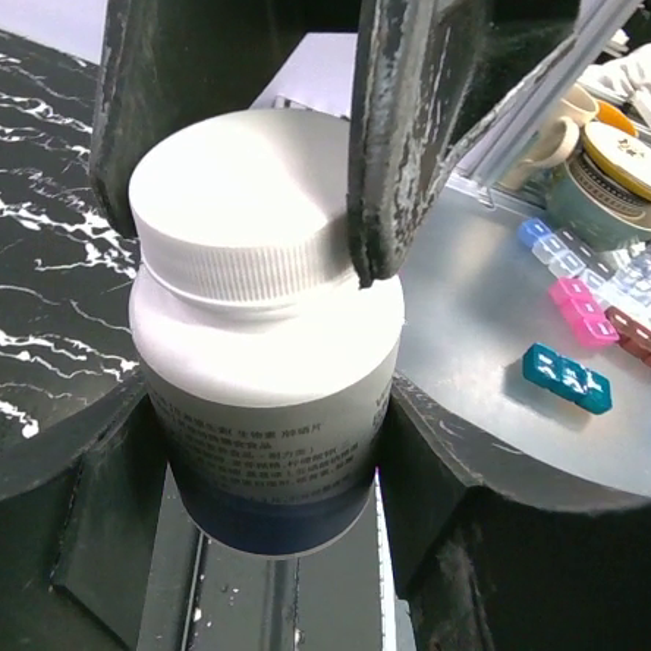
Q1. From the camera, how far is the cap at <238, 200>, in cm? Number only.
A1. 8.5

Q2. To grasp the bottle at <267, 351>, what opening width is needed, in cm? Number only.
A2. 4.9

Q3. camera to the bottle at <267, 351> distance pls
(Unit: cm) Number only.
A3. 9.1

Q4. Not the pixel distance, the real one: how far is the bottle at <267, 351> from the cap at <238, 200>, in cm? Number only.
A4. 2.4

